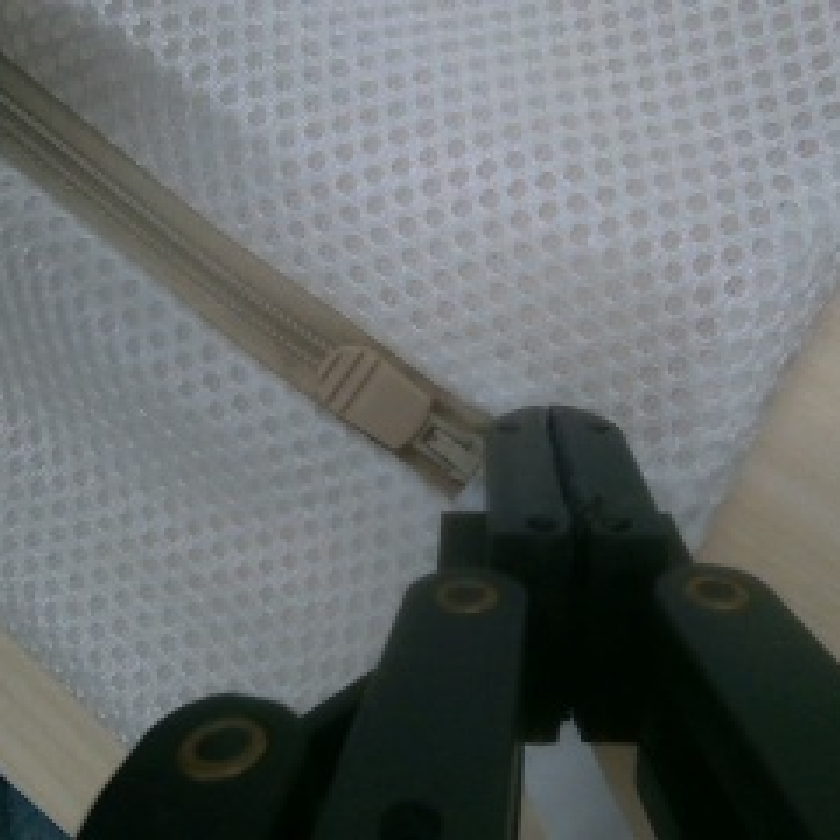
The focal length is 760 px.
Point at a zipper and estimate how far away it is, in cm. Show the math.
Location: (306, 341)
Opposite edges: (147, 272), (193, 211)
Apparent size = √((193 − 147)² + (272 − 211)²) = 76 px
True size ≈ 1.3 cm
Distance = focal length × true size / apparent size = 760 × 1.3 / 76 = 13.0 cm
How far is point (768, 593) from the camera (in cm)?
6.5
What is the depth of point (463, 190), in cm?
11.5
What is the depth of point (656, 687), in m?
0.07
